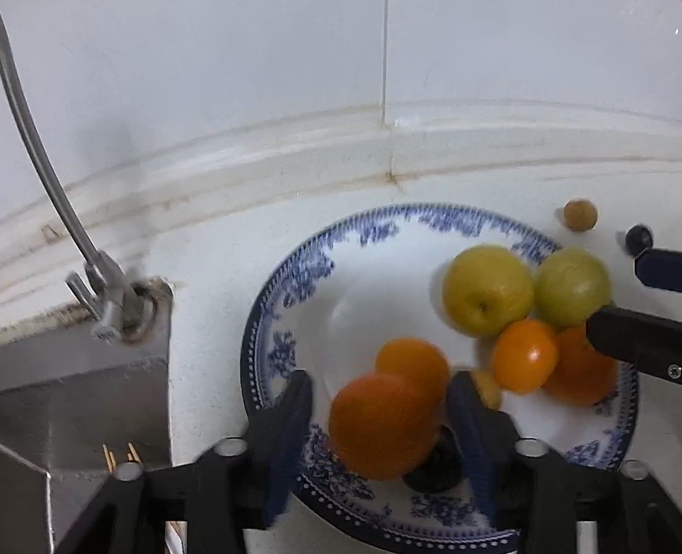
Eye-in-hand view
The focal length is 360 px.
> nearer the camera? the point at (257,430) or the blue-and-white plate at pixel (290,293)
the point at (257,430)
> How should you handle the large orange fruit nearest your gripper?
Close the fingers gently around its sides and lift it slowly so it doesn't get squashed or knock the others.
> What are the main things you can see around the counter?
Plate, round fruits, sink, faucet, wall, gripper fingers.
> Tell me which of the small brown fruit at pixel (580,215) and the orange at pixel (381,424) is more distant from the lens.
the small brown fruit
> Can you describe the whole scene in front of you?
I'm looking down at a light countertop next to a metal sink with a thin faucet, with a pale wall behind it. A patterned plate holds several round, fruit-like items in orange, yellow and green, and two small round items lie on the counter beyond it. My dark gripper fingers are over the near part of the plate.
